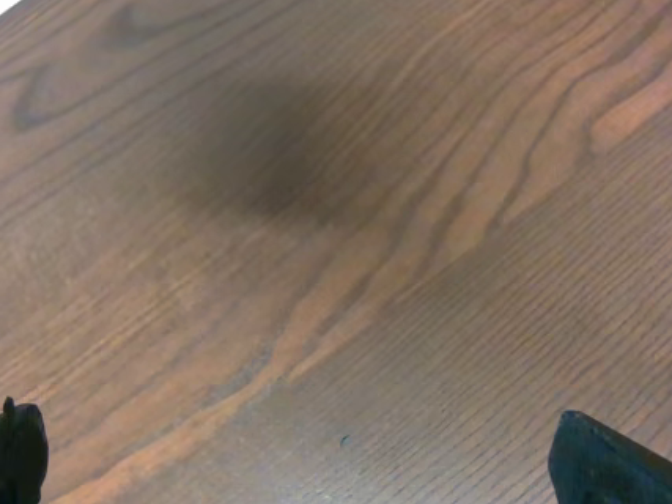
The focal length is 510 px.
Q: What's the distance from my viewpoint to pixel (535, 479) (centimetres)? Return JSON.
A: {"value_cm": 26.7}
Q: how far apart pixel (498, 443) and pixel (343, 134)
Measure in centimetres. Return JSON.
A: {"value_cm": 19.9}
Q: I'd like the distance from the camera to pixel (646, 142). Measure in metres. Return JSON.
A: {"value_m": 0.308}
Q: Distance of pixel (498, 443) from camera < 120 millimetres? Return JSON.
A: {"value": false}
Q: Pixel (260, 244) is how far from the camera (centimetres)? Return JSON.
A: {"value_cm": 31.0}
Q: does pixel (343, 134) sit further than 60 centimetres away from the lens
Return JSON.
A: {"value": false}
